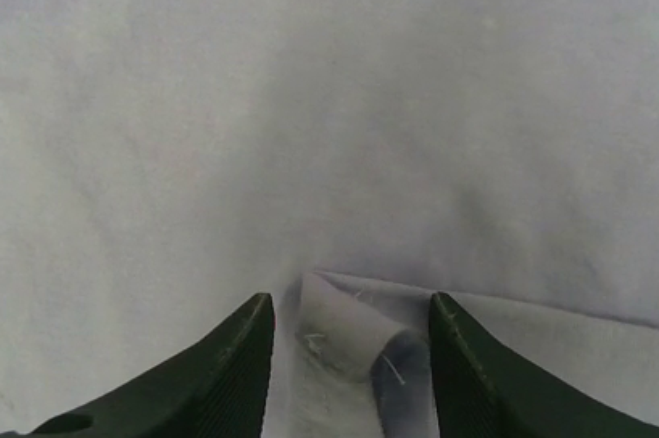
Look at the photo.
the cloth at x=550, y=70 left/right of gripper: right
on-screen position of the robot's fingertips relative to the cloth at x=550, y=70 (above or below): below
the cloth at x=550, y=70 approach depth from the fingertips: 3.6 centimeters
